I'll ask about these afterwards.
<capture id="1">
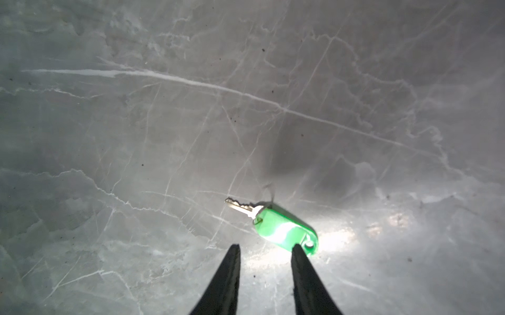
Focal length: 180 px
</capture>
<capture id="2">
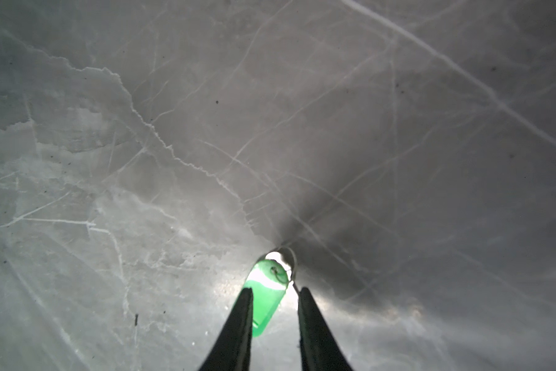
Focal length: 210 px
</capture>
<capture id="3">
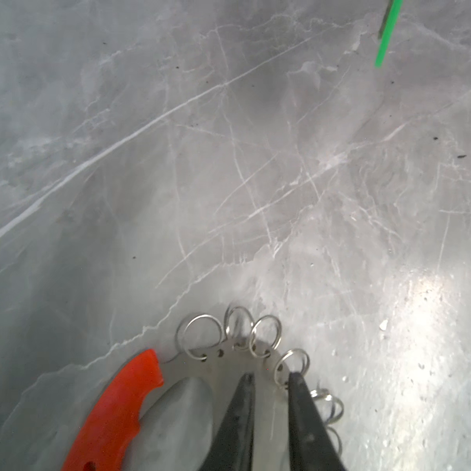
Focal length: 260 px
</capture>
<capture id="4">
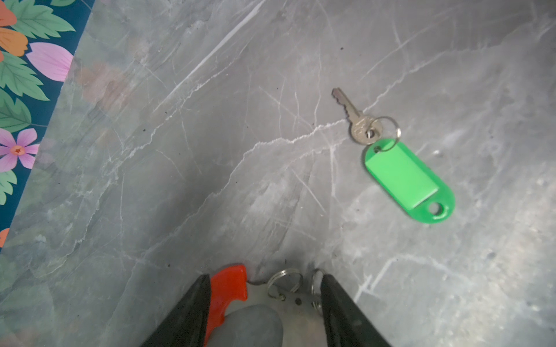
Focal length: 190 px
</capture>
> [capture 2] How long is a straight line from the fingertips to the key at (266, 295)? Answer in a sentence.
The gap between the jaw tips and the key at (266, 295) is about 19 millimeters.
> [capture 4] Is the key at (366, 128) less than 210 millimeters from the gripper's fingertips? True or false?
True
